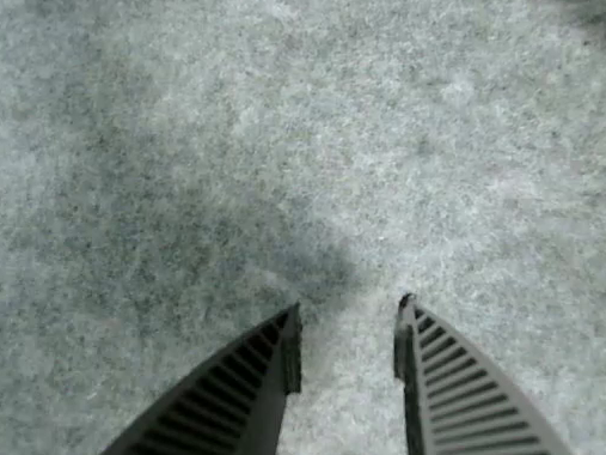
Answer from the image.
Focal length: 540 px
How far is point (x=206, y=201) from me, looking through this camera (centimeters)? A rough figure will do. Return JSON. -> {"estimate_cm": 16}
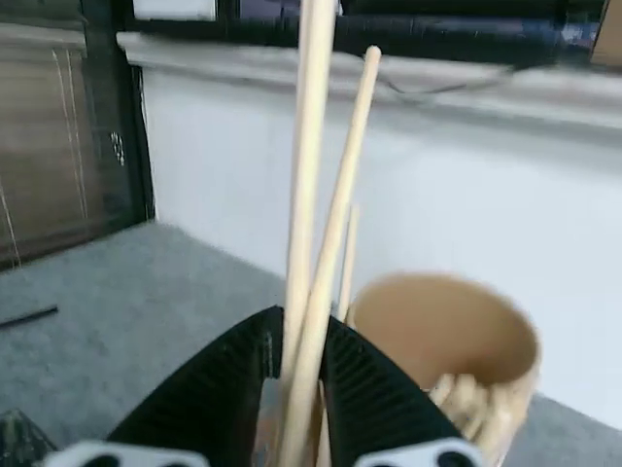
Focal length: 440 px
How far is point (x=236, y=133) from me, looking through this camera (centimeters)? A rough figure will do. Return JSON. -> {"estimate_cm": 50}
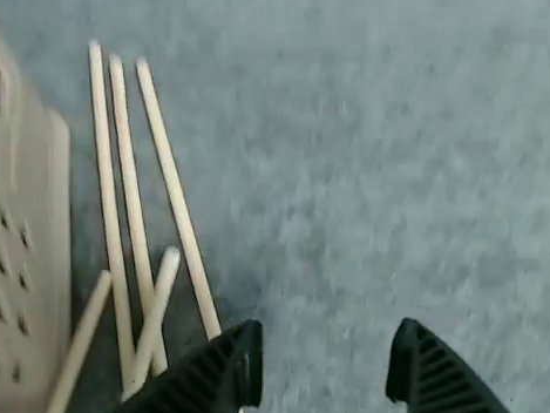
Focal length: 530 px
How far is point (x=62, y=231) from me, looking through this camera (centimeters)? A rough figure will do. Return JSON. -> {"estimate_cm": 22}
